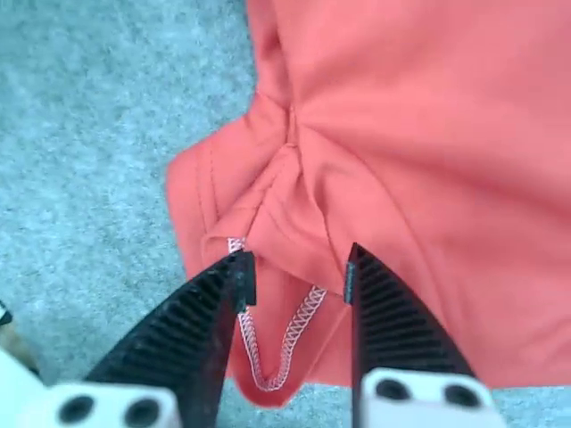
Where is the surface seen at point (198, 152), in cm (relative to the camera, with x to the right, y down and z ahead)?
(-2.9, -2.0, 14.3)

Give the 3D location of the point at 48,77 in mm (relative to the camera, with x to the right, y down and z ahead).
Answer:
(-76, -43, 134)

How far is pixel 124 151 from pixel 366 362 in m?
0.109

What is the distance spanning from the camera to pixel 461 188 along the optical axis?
14.4 cm

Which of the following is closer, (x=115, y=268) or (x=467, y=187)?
(x=467, y=187)

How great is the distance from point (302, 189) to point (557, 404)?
193mm

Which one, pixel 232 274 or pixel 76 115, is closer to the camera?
pixel 232 274

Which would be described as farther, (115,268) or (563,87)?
(115,268)

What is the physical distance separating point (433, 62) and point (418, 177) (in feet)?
0.124

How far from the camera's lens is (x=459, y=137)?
0.135 m

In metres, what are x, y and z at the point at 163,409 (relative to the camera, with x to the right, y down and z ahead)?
(-0.021, 0.036, 0.072)

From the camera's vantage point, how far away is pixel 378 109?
5.17 inches

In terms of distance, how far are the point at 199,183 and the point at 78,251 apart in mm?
60

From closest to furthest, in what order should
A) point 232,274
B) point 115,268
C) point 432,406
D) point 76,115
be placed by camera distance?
point 432,406
point 232,274
point 76,115
point 115,268

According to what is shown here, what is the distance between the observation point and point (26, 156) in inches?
5.70

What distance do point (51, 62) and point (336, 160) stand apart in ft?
0.323

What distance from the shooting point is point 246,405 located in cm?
20.4

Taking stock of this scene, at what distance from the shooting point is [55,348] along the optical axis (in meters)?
0.179

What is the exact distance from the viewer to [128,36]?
0.130 m

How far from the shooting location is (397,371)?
81mm

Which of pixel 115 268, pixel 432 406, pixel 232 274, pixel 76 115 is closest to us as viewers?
pixel 432 406

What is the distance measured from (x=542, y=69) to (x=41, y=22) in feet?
0.530

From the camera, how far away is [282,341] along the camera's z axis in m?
0.169
